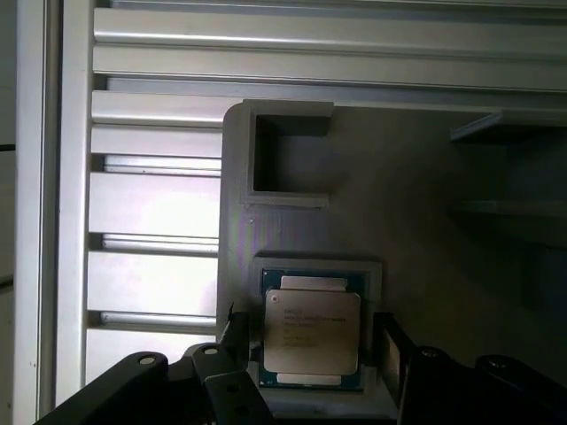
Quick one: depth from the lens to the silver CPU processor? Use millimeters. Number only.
153

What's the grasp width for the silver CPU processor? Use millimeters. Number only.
42

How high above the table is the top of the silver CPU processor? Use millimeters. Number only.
22

